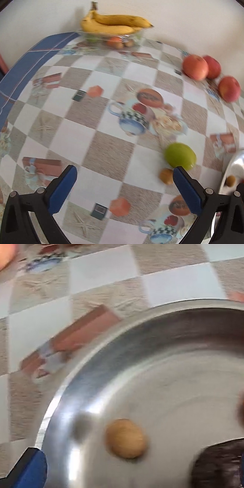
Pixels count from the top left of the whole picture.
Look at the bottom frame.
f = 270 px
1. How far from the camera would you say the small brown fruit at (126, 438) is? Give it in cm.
16
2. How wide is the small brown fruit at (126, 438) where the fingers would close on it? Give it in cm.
3
